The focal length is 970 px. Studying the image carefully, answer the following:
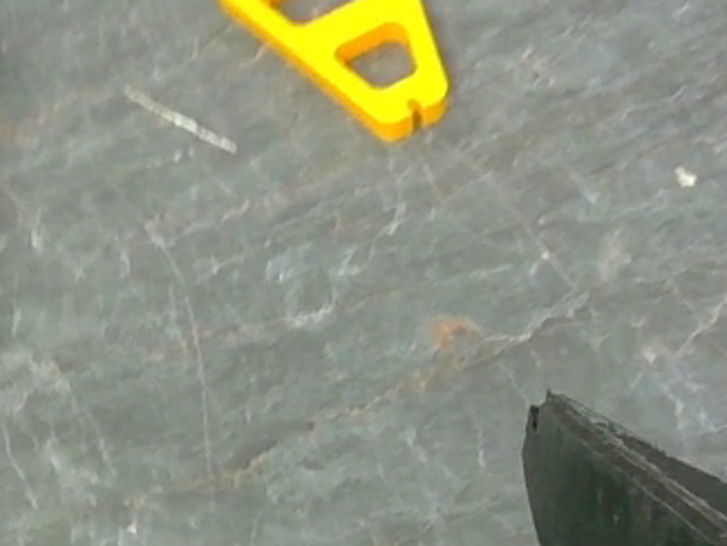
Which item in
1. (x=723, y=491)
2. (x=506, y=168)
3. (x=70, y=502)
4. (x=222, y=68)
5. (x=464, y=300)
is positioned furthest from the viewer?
(x=222, y=68)

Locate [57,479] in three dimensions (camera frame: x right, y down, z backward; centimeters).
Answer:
(-12.8, 8.6, -38.8)

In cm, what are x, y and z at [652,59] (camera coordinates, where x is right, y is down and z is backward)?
(13.1, -9.8, -46.4)

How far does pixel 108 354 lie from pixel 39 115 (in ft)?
0.45

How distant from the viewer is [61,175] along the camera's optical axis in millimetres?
453

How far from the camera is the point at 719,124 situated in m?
0.45

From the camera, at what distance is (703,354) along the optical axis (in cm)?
40.0

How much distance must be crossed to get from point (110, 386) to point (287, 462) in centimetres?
8.4

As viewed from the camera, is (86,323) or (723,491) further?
(86,323)

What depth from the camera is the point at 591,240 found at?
425 mm

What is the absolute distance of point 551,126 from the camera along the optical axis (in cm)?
45.0

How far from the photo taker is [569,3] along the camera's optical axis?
480 mm

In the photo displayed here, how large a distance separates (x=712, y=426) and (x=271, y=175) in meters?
0.21

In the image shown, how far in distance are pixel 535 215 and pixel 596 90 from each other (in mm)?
71

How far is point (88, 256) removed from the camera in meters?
0.43

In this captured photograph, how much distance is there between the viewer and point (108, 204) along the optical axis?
445 mm

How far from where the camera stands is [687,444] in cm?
38.5

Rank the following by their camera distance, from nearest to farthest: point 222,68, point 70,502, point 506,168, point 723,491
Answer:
point 723,491
point 70,502
point 506,168
point 222,68

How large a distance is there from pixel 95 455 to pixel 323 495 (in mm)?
97

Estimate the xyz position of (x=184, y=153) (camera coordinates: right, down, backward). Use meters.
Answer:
(-0.086, -0.057, -0.455)

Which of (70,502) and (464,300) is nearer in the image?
(70,502)

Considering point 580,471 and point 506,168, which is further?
point 506,168

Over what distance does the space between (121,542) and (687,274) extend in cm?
25.6
